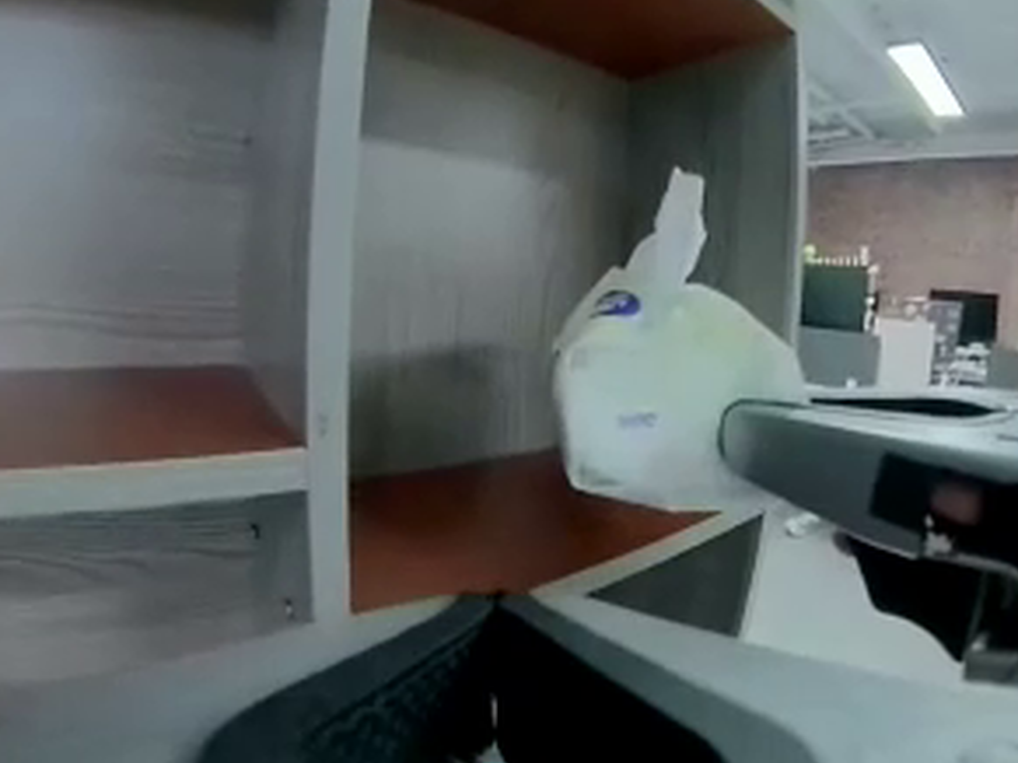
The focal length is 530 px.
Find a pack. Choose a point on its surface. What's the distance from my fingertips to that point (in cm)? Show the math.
Where the fingertips would meet: pixel (538, 578), depth ~ 11.0 cm
Pack: pixel (659, 400), depth ~ 18.1 cm
Ahead = object depth - fingertip depth = 18.1 - 11.0 = 7.1 cm
Right of the fingertips ~ 4.8 cm
Down from the fingertips ~ -3.0 cm
Distance = sqrt(ahead**2 + right**2 + down**2) = sqrt(7.1**2 + 4.8**2 + (-3.0)**2) = 9.1 cm
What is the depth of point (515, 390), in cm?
33.0
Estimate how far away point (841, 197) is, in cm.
410.5
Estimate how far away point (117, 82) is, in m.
0.188
